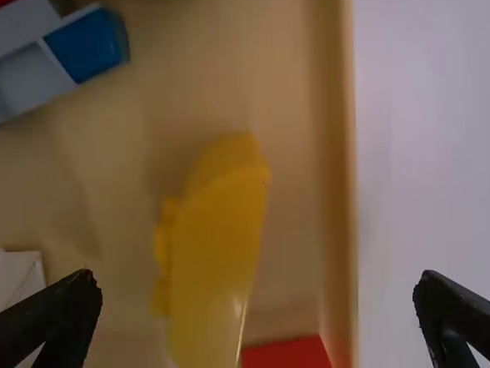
left or right from the fingertips to the red block located at column 288, row 355 ... right
side shift to align with the tray located at column 339, row 133 ... 0.026 m to the right
Image up/down needed from the gripper's centerline for the red block located at column 288, row 355 ... down
the tray located at column 339, row 133 vertical alignment error from the gripper axis, hand camera ... 0.039 m up
